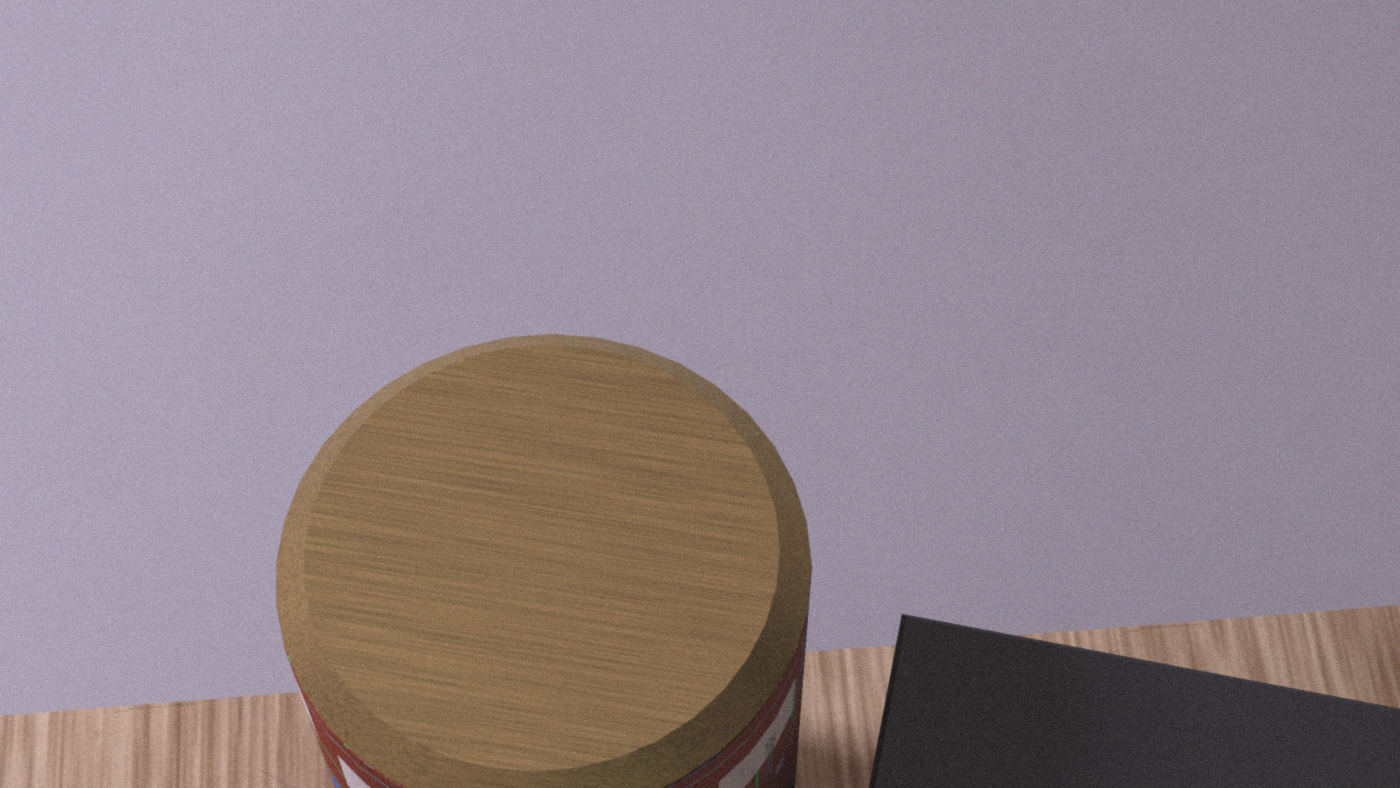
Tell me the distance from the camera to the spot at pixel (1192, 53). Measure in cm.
That's 49.5 centimeters.
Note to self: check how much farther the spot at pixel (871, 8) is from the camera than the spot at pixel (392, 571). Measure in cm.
By about 19.9 centimeters.
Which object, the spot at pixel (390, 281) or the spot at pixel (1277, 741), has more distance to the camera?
I'd go with the spot at pixel (390, 281).
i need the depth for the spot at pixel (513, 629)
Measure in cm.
29.9 centimeters or so.
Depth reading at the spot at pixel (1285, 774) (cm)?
Roughly 32.0 centimeters.
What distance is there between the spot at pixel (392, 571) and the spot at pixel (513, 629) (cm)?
It's about 1.7 centimeters.
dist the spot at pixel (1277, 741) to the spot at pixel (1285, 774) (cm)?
0.5 centimeters
